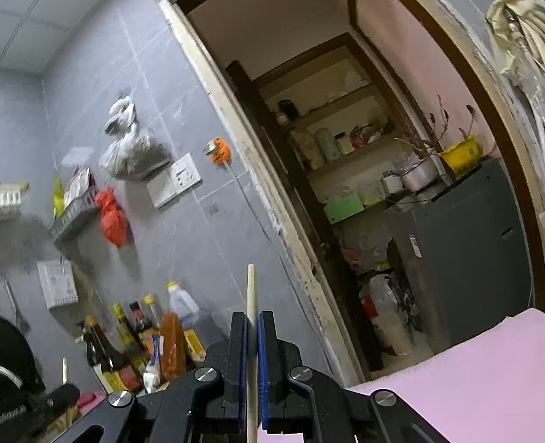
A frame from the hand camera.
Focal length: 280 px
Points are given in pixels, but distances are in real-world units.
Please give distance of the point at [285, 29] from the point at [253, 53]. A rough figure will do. about 1 foot
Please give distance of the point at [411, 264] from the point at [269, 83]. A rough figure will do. about 5 feet
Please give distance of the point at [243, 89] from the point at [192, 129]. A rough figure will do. about 3 feet
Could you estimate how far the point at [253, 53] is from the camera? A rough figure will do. about 6 feet
